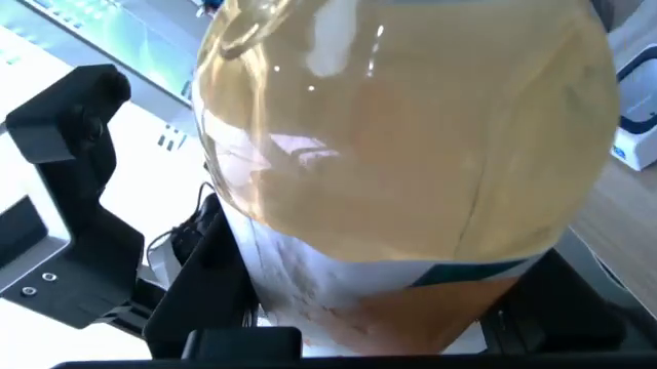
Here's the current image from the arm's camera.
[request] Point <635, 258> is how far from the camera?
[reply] Roughly 14.5 in
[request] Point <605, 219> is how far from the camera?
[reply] Roughly 16.0 in
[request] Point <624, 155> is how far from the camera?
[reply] Roughly 15.0 in
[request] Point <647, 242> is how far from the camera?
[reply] Roughly 14.5 in
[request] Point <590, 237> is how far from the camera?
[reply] Roughly 16.1 in
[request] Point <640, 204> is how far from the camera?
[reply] Roughly 15.3 in
